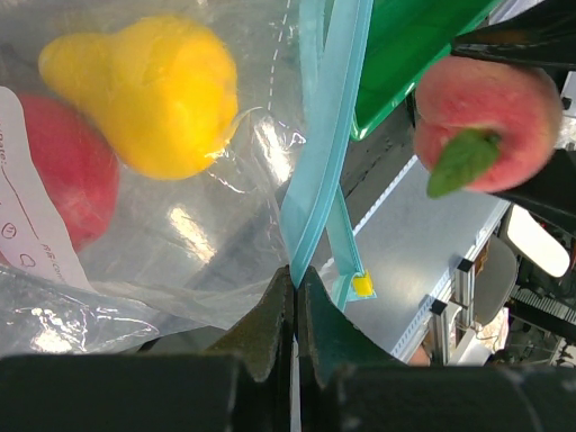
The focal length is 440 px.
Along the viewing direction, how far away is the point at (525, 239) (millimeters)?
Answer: 2828 millimetres
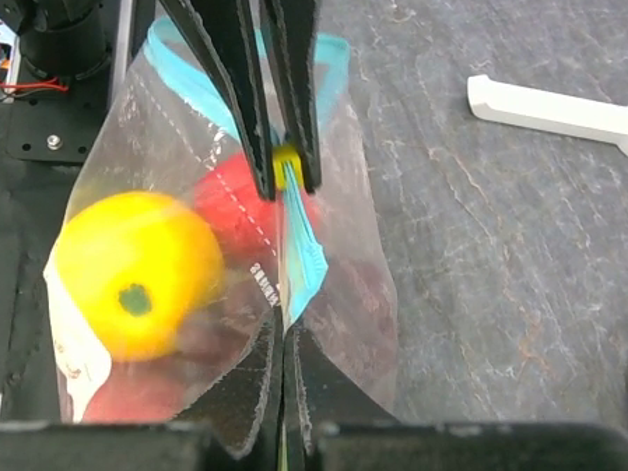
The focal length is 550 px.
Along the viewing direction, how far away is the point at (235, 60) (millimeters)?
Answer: 135 millimetres
